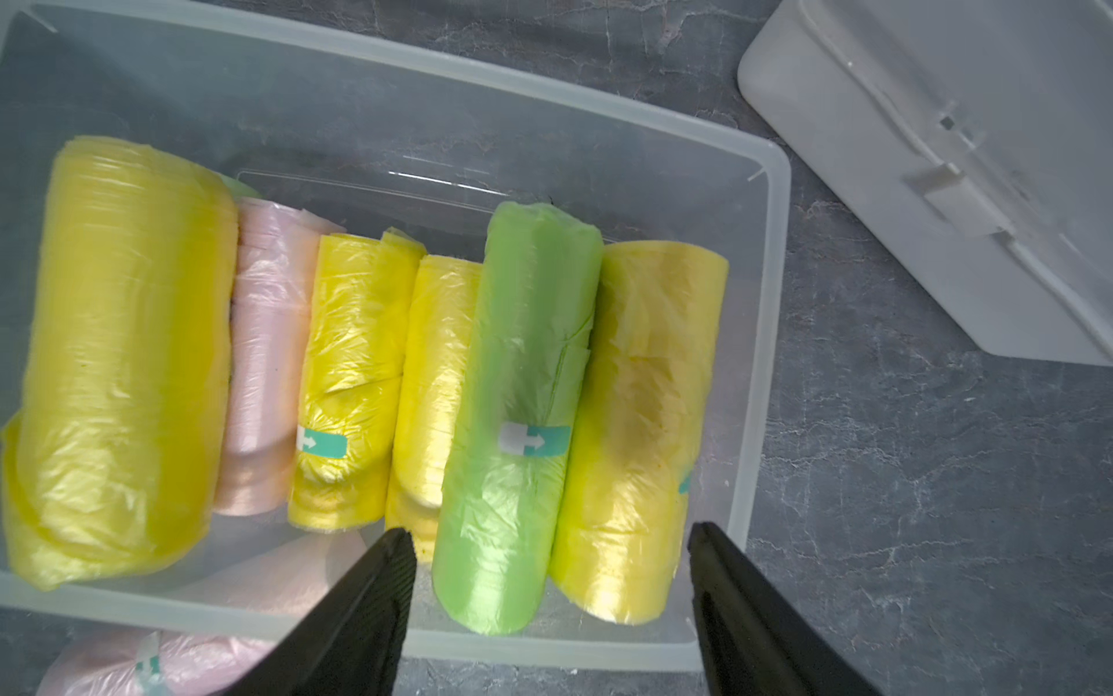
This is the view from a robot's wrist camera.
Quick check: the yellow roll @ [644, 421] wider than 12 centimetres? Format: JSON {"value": false}
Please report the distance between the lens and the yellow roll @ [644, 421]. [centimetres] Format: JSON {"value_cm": 14.3}
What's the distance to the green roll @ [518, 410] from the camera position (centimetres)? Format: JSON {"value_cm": 13.8}
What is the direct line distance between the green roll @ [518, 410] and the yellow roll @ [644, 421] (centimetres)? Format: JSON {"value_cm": 4.7}
